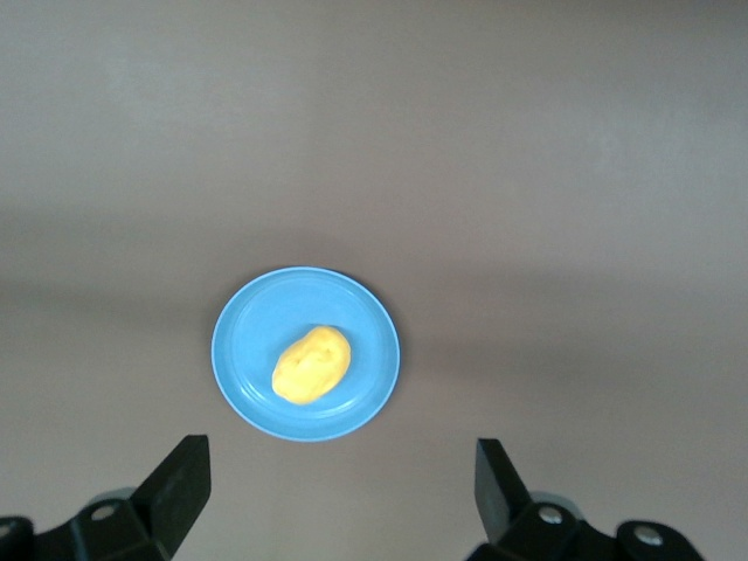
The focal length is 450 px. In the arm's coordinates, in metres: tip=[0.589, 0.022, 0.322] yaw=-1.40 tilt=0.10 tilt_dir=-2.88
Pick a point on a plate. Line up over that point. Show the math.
Plate: pixel (241, 351)
Spot straight below the gripper: (360, 273)
Offset right in the image ≈ -0.131 m
Offset up in the image ≈ -0.085 m
Image right, in the arm's axes = (cos(yaw), sin(yaw)) = (cos(-1.40), sin(-1.40)) = (0.170, -0.985)
Image up, in the arm's axes = (-sin(yaw), cos(yaw)) = (0.985, 0.170)
Move = offset right * image right + offset up * image up = -0.131 * (0.170, -0.985) + (-0.085) * (0.985, 0.170) = (-0.106, 0.115) m
Target = tip + move = (0.589, 0.022) + (-0.106, 0.115) = (0.483, 0.137) m
Distance to move = sqrt((-0.106)^2 + 0.115^2) = 0.156 m
Already lined up (within 0.02 m)? 0.156 >= 0.02, so no
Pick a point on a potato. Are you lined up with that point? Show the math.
Potato: pixel (310, 362)
Spot straight below the gripper: (360, 273)
Offset right in the image ≈ -0.051 m
Offset up in the image ≈ -0.084 m
Image right, in the arm's axes = (cos(yaw), sin(yaw)) = (cos(-1.40), sin(-1.40)) = (0.170, -0.985)
Image up, in the arm's axes = (-sin(yaw), cos(yaw)) = (0.985, 0.170)
Move = offset right * image right + offset up * image up = -0.051 * (0.170, -0.985) + (-0.084) * (0.985, 0.170) = (-0.091, 0.036) m
Target = tip + move = (0.589, 0.022) + (-0.091, 0.036) = (0.498, 0.058) m
Distance to move = sqrt((-0.091)^2 + 0.036^2) = 0.098 m
Lined up (within 0.02 m)? 0.098 >= 0.02, so no
